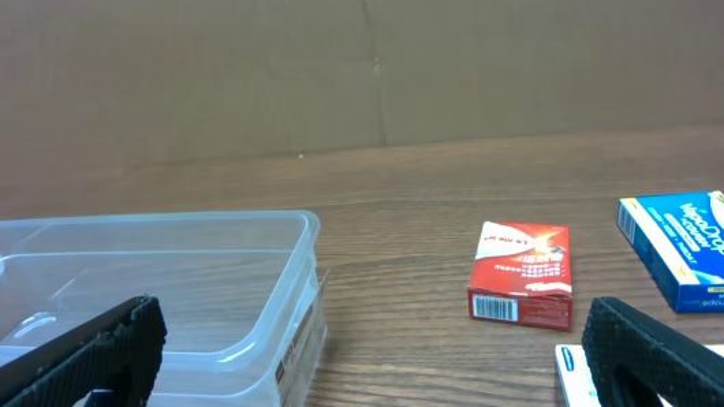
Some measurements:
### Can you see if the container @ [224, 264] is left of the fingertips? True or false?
true

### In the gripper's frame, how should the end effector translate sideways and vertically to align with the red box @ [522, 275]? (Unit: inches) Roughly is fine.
right by 4 in, down by 6 in

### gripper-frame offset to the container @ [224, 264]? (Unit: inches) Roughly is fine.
left by 5 in, down by 6 in, forward by 9 in

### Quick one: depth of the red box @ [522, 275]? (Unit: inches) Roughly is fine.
around 13 in

